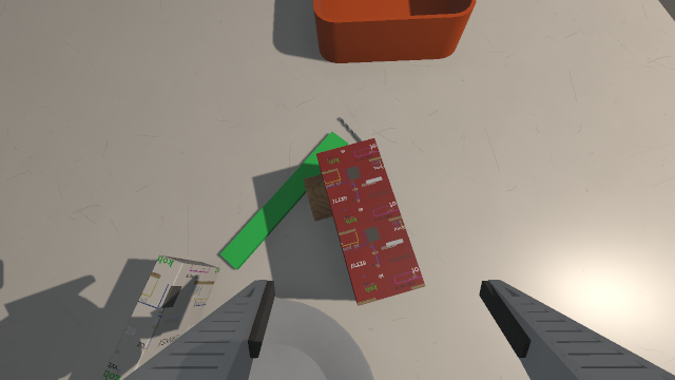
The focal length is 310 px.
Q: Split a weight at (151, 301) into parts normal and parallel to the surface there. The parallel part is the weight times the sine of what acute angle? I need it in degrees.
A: About 0°.
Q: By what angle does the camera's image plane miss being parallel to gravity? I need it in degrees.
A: About 72°.
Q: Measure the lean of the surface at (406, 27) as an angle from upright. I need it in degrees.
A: About 0°.
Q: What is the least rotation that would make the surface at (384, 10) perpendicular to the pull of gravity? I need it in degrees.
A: About 0°.
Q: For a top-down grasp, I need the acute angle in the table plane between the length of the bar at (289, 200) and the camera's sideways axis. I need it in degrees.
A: About 50°.
